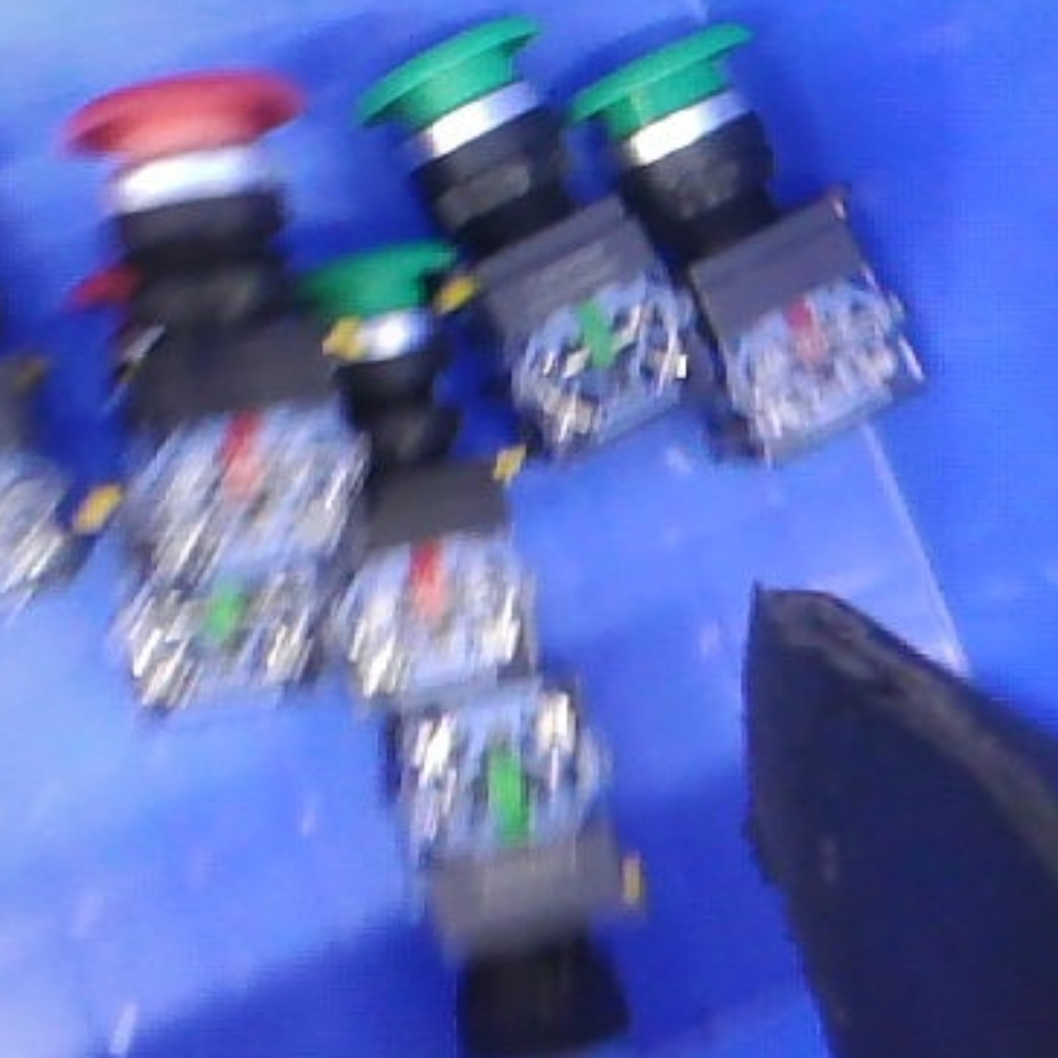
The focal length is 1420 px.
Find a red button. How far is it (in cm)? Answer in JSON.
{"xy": [187, 111], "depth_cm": 21.8}
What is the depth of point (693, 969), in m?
0.270
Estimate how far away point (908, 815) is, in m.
0.088
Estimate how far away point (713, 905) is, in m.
0.272
